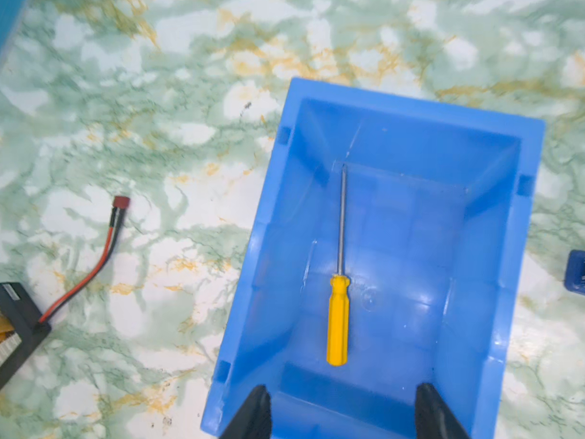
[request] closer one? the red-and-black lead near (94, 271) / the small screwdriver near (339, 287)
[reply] the small screwdriver
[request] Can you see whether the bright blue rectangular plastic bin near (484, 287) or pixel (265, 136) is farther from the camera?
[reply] pixel (265, 136)
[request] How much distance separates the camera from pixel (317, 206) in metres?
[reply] 0.29 m
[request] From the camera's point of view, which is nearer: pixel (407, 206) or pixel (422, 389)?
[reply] pixel (422, 389)
